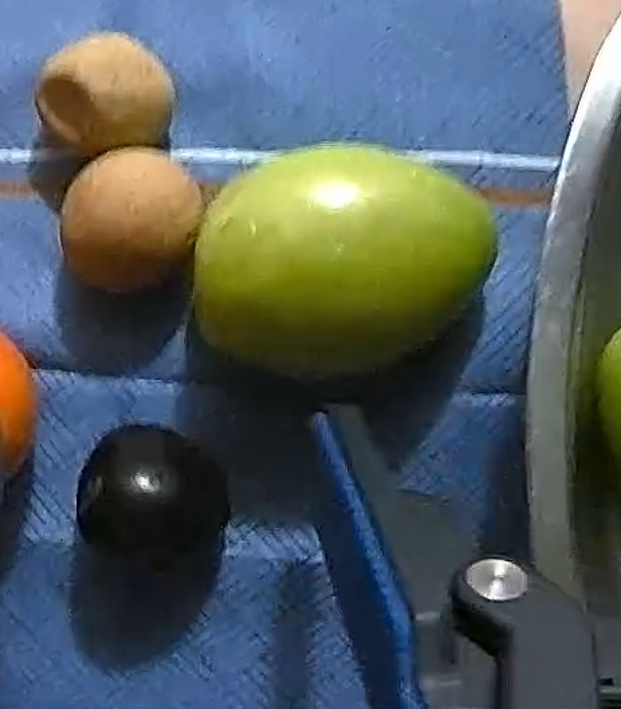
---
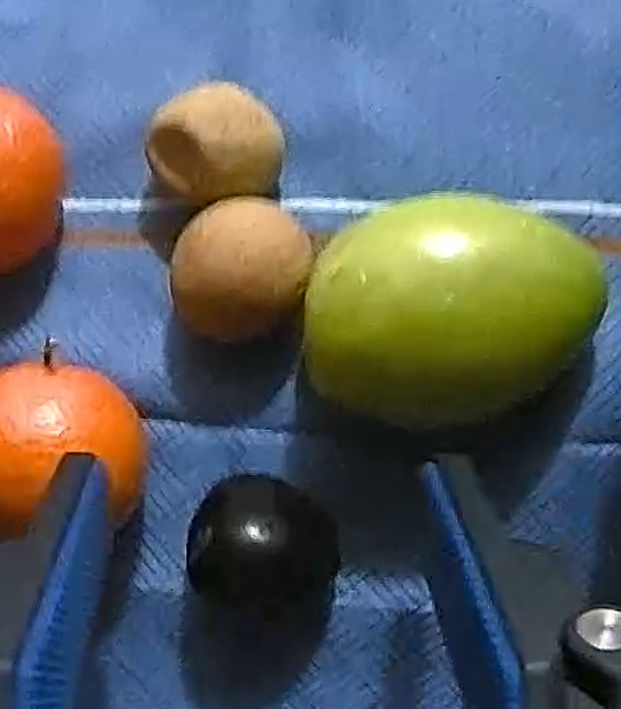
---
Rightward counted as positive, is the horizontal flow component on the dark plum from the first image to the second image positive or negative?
positive
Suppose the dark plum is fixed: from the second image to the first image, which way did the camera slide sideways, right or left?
right
